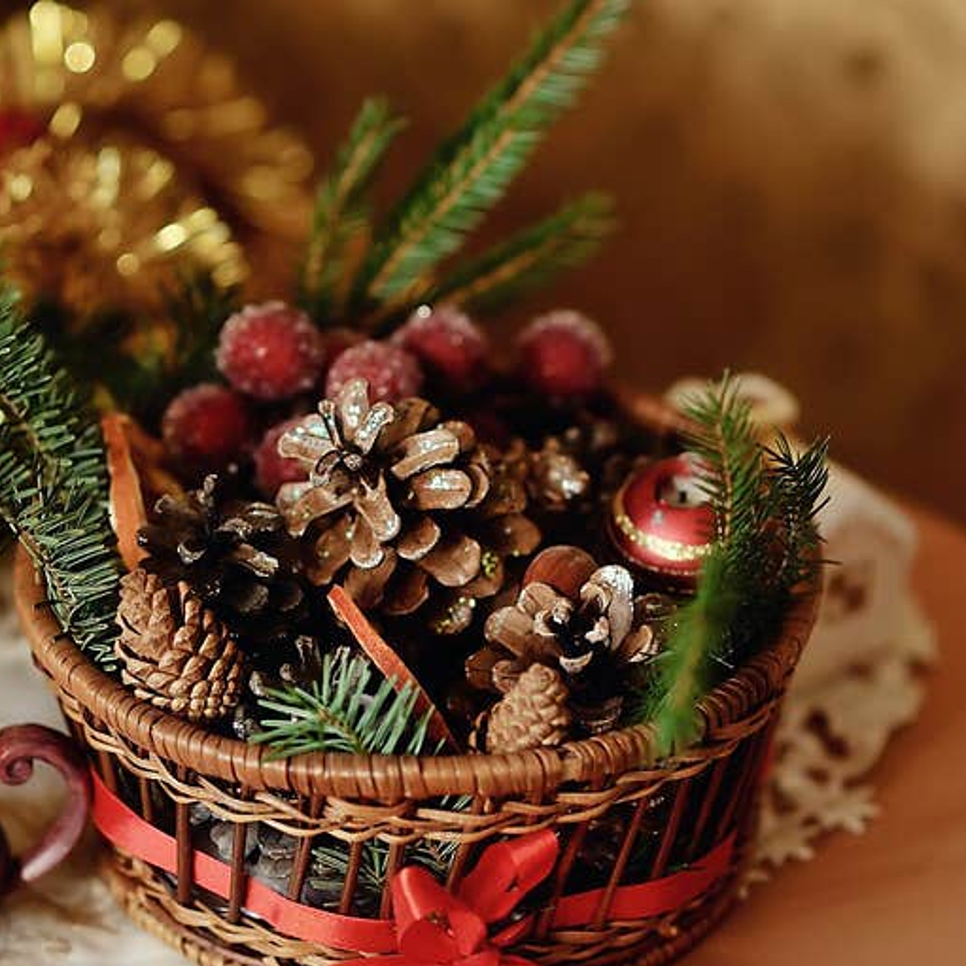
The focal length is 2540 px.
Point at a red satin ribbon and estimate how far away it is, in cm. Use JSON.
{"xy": [380, 929], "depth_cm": 64.4}
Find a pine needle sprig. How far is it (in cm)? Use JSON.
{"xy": [734, 560], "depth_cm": 63.4}
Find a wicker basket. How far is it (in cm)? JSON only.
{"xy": [430, 804], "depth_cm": 62.7}
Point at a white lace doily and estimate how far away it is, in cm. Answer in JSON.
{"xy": [89, 955], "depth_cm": 69.2}
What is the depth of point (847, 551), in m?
0.802
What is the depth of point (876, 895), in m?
0.723
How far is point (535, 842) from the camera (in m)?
0.624
